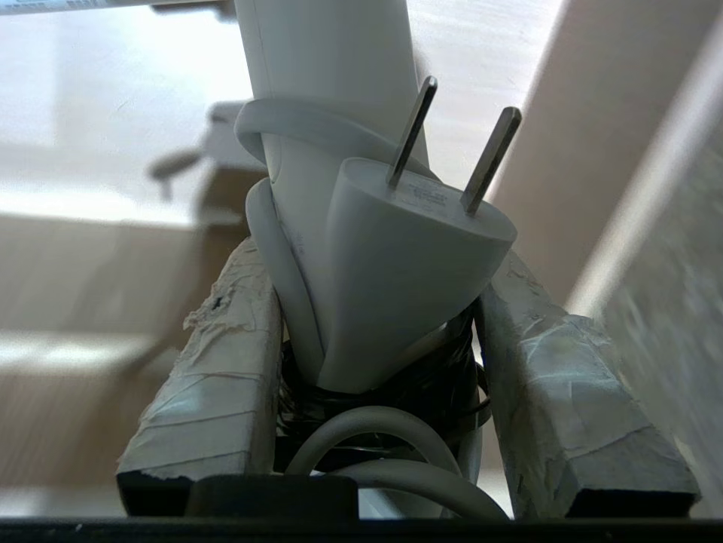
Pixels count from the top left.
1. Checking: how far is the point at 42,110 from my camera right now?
9.7 inches
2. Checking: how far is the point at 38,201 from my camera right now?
10.6 inches
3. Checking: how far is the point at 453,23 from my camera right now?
10.6 inches
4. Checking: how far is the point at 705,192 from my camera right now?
11.6 inches
